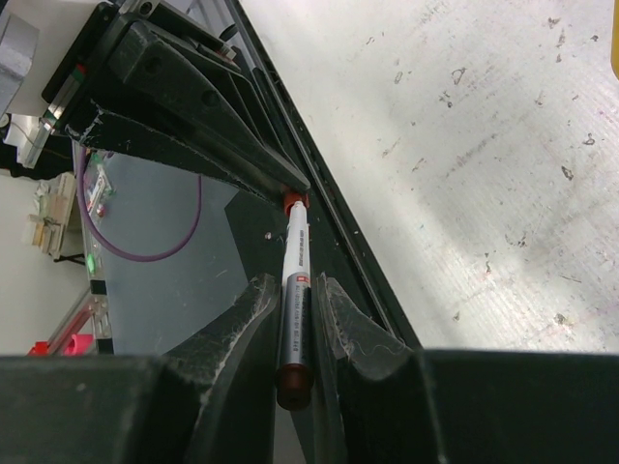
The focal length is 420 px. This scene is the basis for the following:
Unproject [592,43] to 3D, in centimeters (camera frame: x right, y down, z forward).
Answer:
(18.9, -12.6, 27.9)

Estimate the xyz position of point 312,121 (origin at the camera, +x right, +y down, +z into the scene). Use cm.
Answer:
(0.4, -12.1, 45.9)

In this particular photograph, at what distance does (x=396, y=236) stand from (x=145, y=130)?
0.771 feet

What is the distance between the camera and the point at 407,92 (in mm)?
378

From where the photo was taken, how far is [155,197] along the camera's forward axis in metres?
0.696

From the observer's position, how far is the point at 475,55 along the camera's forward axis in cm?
33.7

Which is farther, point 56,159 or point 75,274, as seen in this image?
point 75,274

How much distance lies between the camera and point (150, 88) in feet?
0.573

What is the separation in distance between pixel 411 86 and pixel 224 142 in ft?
0.748

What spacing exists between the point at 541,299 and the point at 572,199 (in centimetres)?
6.8

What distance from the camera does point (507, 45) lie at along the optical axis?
1.049ft

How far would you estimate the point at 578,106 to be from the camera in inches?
10.99

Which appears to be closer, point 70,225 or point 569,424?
point 569,424

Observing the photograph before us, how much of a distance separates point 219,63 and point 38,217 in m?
2.665

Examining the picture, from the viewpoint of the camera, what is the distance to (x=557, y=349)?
10.53 inches

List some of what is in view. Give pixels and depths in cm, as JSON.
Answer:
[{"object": "marker", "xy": [294, 324], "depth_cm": 11.9}]

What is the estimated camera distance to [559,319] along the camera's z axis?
26.9 cm

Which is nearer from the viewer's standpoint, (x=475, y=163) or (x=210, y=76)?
(x=210, y=76)
